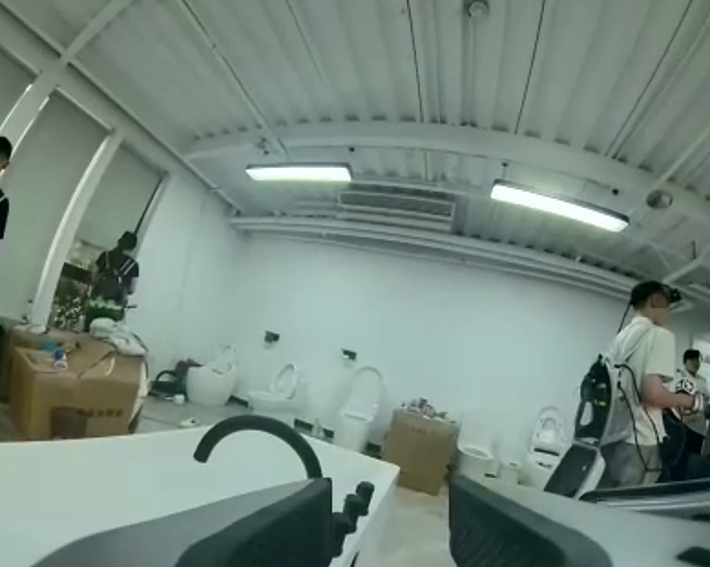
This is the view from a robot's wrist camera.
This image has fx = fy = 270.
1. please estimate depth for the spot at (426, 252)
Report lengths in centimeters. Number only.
389.5
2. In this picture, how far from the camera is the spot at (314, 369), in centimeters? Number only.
385.2
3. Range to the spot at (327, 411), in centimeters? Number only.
359.3
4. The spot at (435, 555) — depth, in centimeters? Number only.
119.2
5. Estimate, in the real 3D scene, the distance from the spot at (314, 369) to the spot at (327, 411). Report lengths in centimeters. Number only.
62.9
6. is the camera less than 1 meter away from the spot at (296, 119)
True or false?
false
